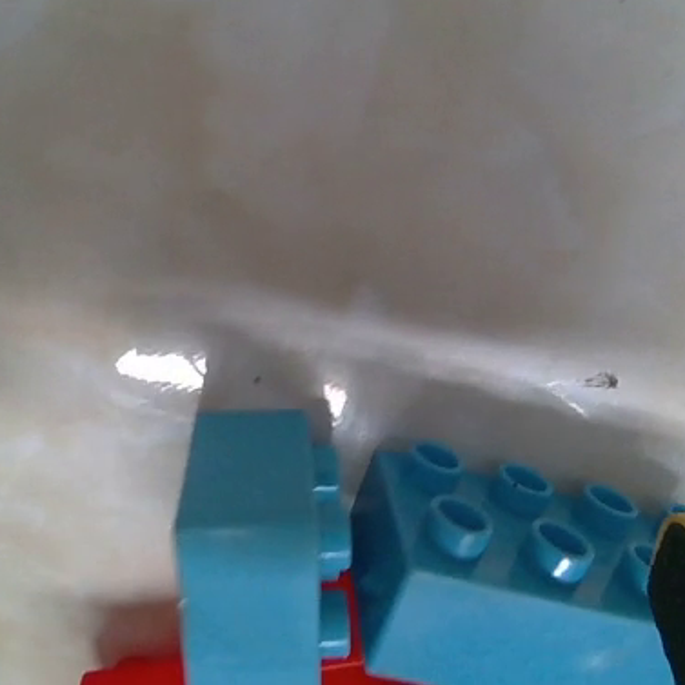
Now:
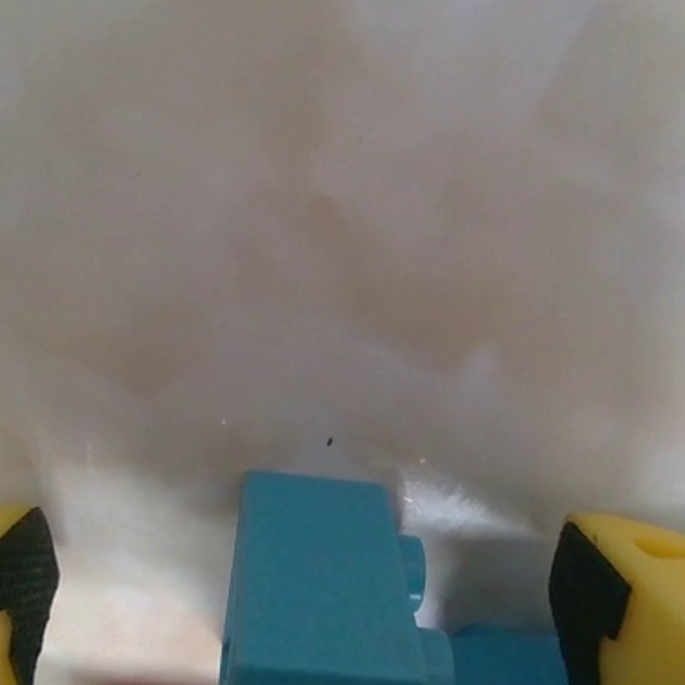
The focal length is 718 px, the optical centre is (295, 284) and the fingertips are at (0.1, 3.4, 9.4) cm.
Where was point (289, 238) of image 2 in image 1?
[199, 225]
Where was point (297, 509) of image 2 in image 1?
[232, 433]
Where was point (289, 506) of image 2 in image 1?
[226, 432]
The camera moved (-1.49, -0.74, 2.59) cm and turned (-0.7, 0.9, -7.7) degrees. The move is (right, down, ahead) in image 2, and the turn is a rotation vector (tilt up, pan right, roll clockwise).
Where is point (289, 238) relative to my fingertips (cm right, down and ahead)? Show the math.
In image 1: (199, 225)
Lens distortion: small
Corrected for the turn = (199, 225) rotated by (0.7, -0.9, 7.7) degrees = (197, 203)
Parallax in x = 197 - 289 = -92 px
Pixels from centre = 197 - 295 = -98 px
Depth = (focal length * move right - pixels from centre * move ahead) / parallax = (718 * (-1.49) - (-98) * 2.59) / (-92) = (-1069.82 - (-253.82)) / (-92) = -816 / (-92) = 8.9 cm
Right of the camera = (x - centre x) * depth / focal length = (289 - 295) * 8.9 / 718 = -0.1 cm
Down from the camera = (y - centre y) * depth / focal length = (238 - 284) * 8.9 / 718 = -0.6 cm
Offset = (right, down, depth) - fingertips = (-0.1, -0.6, 8.9) - (0.1, 3.4, 9.4) = (-0.2, -4.0, -0.5) cm
Between the fingers? no
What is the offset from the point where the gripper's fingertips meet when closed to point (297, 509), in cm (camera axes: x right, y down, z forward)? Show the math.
In image 1: (232, 433)
Lens distortion: small
Corrected for the turn = (232, 433) rotated by (0.7, -0.9, 7.7) degrees = (202, 414)
Parallax in x = 202 - 297 = -95 px
Pixels from centre = 202 - 295 = -93 px
Depth = (focal length * move right - pixels from centre * move ahead) / parallax = (718 * (-1.49) - (-93) * 2.59) / (-95) = (-1069.82 - (-240.87)) / (-95) = -828.95 / (-95) = 8.7 cm
Right of the camera = (x - centre x) * depth / focal length = (297 - 295) * 8.7 / 718 = 0.0 cm
Down from the camera = (y - centre y) * depth / focal length = (509 - 284) * 8.7 / 718 = 2.7 cm
Offset = (right, down, depth) - fingertips = (0.0, 2.7, 8.7) - (0.1, 3.4, 9.4) = (-0.1, -0.7, -0.7) cm
Between the fingers? yes
